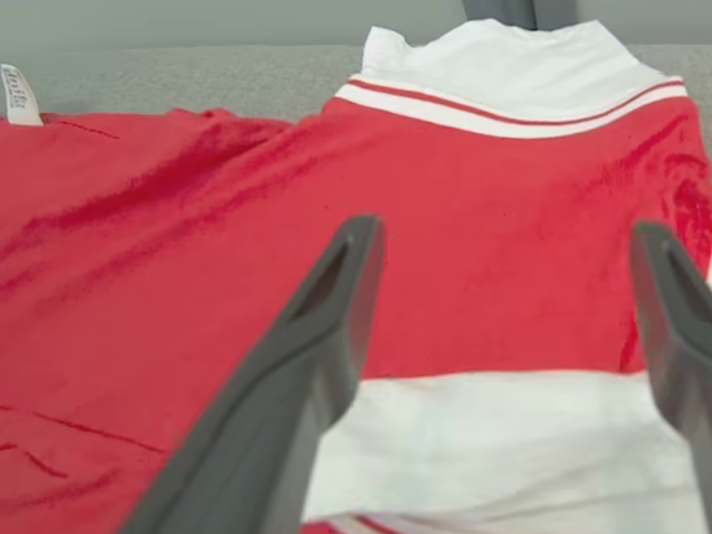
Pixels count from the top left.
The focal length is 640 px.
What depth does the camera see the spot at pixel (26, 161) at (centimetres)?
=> 35.8
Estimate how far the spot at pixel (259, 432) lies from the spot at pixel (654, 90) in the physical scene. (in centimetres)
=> 21.8
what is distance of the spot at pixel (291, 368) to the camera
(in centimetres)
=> 8.1
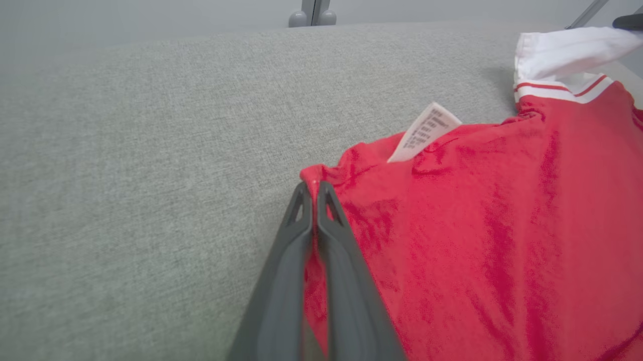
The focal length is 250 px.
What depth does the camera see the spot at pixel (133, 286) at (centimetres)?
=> 10.1
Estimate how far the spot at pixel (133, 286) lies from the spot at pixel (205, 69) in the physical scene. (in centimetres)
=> 15.4
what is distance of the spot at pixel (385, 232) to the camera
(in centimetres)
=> 12.2
